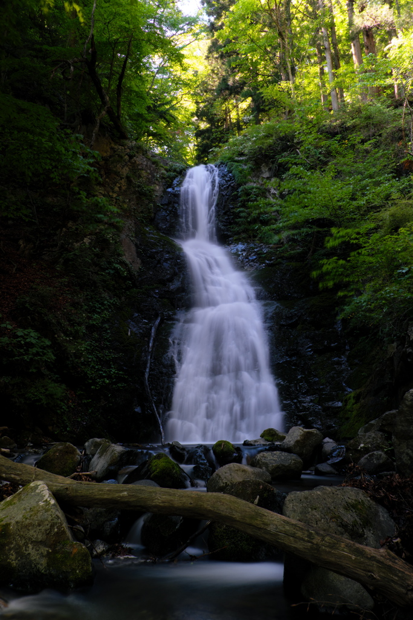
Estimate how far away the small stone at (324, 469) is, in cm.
593.4
